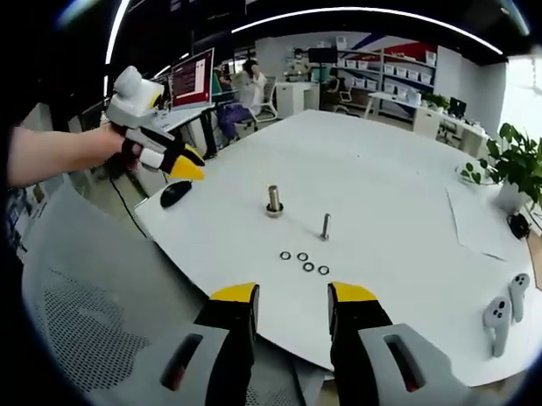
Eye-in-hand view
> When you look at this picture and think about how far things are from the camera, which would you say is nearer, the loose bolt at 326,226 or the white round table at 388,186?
loose bolt
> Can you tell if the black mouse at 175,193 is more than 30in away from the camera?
No.
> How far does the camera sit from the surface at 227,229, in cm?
37.6
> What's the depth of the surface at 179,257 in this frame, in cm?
33.0
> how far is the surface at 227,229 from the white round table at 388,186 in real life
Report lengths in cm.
42.2
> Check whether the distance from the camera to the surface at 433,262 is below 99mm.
No.
